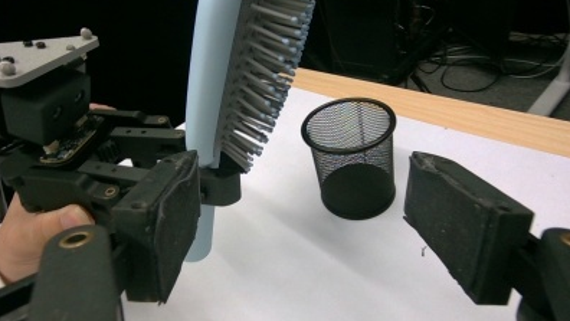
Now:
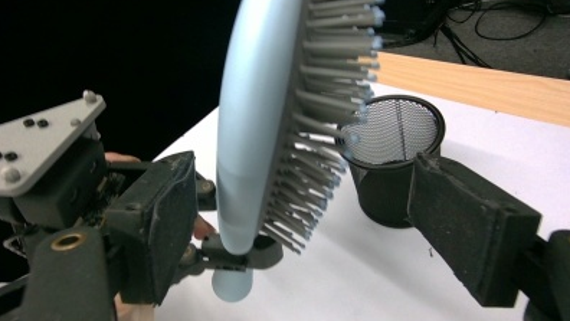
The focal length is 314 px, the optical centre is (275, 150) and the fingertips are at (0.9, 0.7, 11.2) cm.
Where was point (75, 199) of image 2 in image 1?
[58, 116]
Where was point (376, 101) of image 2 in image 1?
[340, 102]
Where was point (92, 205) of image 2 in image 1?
[70, 135]
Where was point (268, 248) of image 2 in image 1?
[229, 177]
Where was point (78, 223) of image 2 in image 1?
[55, 146]
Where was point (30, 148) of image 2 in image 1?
[27, 58]
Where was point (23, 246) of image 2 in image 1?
out of view
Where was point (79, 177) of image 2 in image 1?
[65, 97]
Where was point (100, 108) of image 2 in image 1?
[93, 44]
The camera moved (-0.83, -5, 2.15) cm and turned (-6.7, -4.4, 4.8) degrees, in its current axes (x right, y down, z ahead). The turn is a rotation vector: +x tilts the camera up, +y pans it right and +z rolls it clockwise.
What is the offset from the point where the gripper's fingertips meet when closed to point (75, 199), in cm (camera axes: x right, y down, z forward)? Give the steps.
Same point in image 1: (58, 116)
Lens distortion: small
Without the rotation = (58, 116) rotated by (6.7, 4.4, -4.8) degrees = (85, 98)
Shift in y = 98 − 199 = -101 px
Pixels from centre = 98 − 150 = -52 px
Depth = (focal length × move down − pixels from centre × move ahead) ÷ shift = (314 × (-5) − (-52) × 2.15) ÷ (-101) = (-1570 − (-111.8)) ÷ (-101) = -1458.2 ÷ (-101) = 14.4 cm
Right of the camera = (x − centre x) × depth ÷ focal length = (75 − 275) × 14.4 ÷ 314 = -9.2 cm
Down from the camera = (y − centre y) × depth ÷ focal length = (199 − 150) × 14.4 ÷ 314 = 2.2 cm
From the fingertips = (right, down, depth) − fingertips = (-9.2, 2.2, 14.4) − (0.9, 0.7, 11.2) = (-10.1, 1.5, 3.2) cm
Between the fingers? no
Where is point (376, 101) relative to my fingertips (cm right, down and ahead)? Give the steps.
Same point in image 1: (340, 102)
Lens distortion: small
Without the rotation = (340, 102) rotated by (6.7, 4.4, -4.8) degrees = (362, 56)
Shift in y = 56 − 101 = -45 px
Pixels from centre = 56 − 150 = -94 px
Depth = (focal length × move down − pixels from centre × move ahead) ÷ shift = (314 × (-5) − (-94) × 2.15) ÷ (-45) = (-1570 − (-202.1)) ÷ (-45) = -1367.9 ÷ (-45) = 30.4 cm
Right of the camera = (x − centre x) × depth ÷ focal length = (376 − 275) × 30.4 ÷ 314 = 9.8 cm
Down from the camera = (y − centre y) × depth ÷ focal length = (101 − 150) × 30.4 ÷ 314 = -4.7 cm
From the fingertips = (right, down, depth) − fingertips = (9.8, -4.7, 30.4) − (0.9, 0.7, 11.2) = (8.9, -5.4, 19.2) cm
Between the fingers? no
